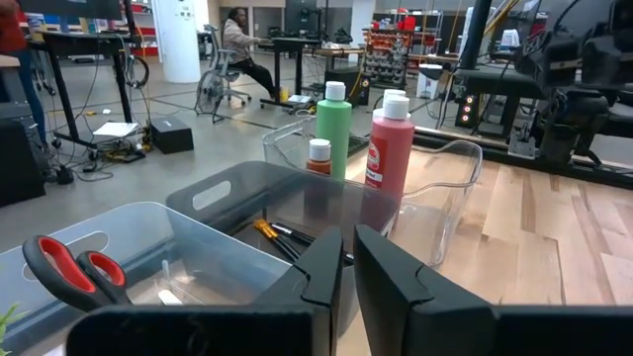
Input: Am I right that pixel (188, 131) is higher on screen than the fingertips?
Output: yes
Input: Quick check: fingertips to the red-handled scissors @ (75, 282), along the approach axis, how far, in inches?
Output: ~3.1 inches
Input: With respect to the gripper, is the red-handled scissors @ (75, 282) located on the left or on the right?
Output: left
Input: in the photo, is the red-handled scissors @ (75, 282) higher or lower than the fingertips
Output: lower
